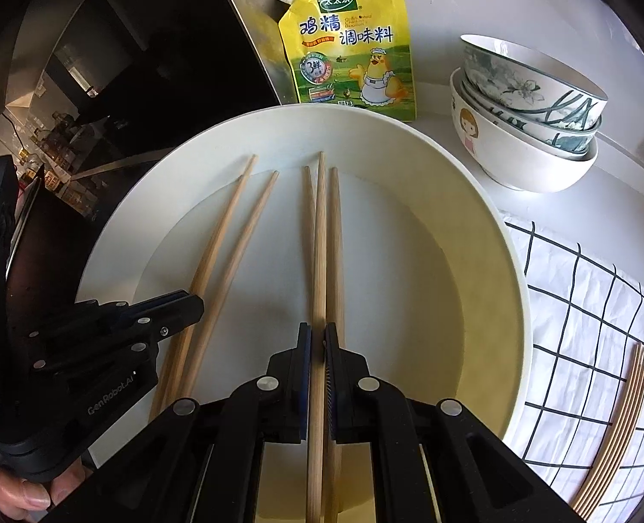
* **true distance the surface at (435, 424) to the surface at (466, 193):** 9.9 cm
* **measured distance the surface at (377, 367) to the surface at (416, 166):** 11.3 cm
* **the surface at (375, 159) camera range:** 16.1 cm
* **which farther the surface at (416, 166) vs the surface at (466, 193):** the surface at (416, 166)
